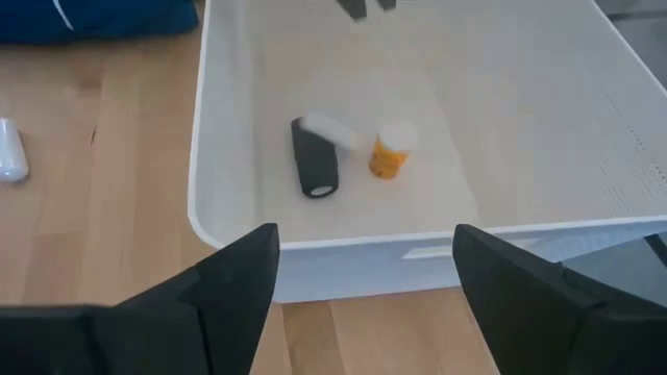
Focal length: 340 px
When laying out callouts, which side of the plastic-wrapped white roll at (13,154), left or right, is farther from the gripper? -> left
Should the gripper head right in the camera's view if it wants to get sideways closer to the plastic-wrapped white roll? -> no
